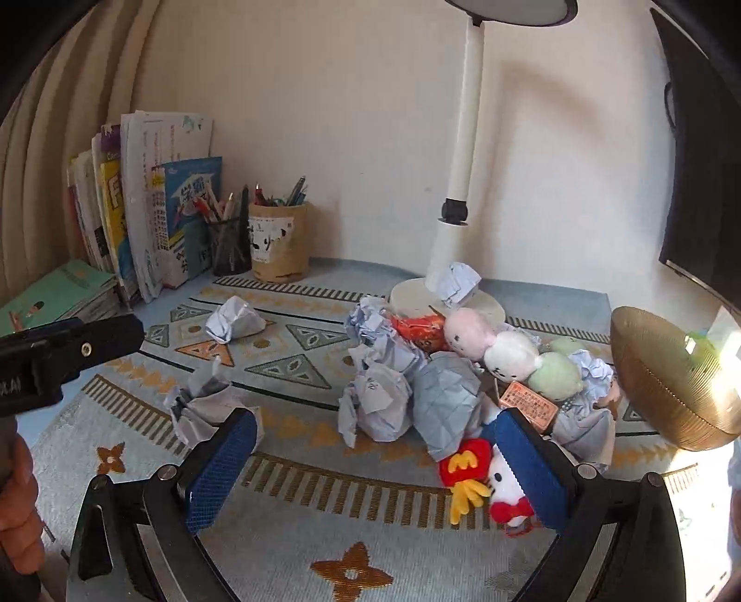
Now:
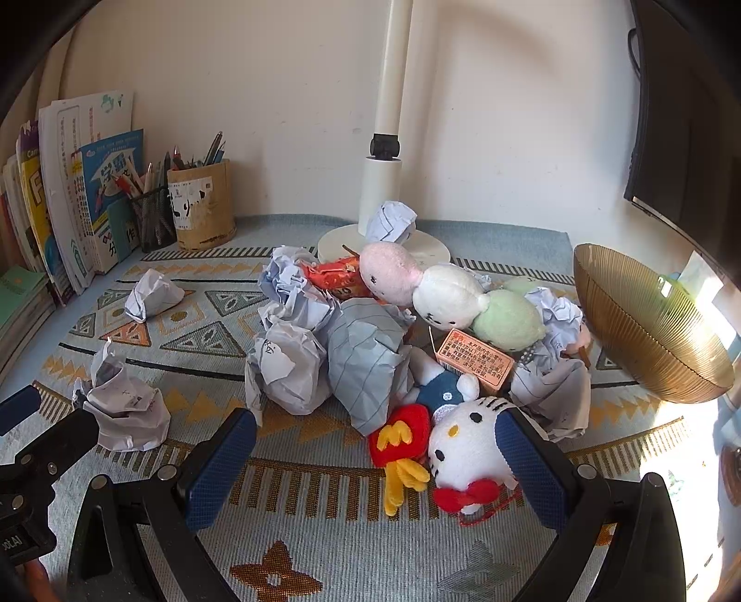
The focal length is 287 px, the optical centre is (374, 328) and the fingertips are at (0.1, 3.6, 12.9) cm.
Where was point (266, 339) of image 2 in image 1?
[369, 377]
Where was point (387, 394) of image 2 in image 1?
[463, 429]
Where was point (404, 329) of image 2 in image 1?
[479, 379]
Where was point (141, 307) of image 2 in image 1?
[226, 329]
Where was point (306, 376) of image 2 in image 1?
[399, 410]
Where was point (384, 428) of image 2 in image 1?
[454, 456]
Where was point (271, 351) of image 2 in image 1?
[374, 388]
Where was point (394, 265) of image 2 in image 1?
[475, 328]
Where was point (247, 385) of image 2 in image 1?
[344, 413]
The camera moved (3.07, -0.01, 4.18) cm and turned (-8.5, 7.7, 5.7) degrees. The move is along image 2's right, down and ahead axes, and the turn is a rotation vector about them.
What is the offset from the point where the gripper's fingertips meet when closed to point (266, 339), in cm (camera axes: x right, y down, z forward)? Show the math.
Match in image 1: (369, 377)
Lens distortion: too large to triangulate
Estimated depth ≈ 14.3 cm
Right of the camera ≈ -5.7 cm
Down from the camera ≈ 0.6 cm
From the fingertips = (right, down, depth) − fingertips = (-5.7, 0.6, 14.3) − (0.1, 3.6, 12.9) = (-5.8, -3.0, 1.4) cm
Between the fingers? no
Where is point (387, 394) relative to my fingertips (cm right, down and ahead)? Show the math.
Match in image 1: (463, 429)
Lens distortion: too large to triangulate
Estimated depth ≈ 13.6 cm
Right of the camera = (x − centre x) × depth / focal length = (387 − 374) × 13.6 / 287 = 0.6 cm
Down from the camera = (y − centre y) × depth / focal length = (394 − 328) × 13.6 / 287 = 3.1 cm
From the fingertips = (right, down, depth) − fingertips = (0.6, 3.1, 13.6) − (0.1, 3.6, 12.9) = (0.5, -0.5, 0.7) cm
Between the fingers? maybe
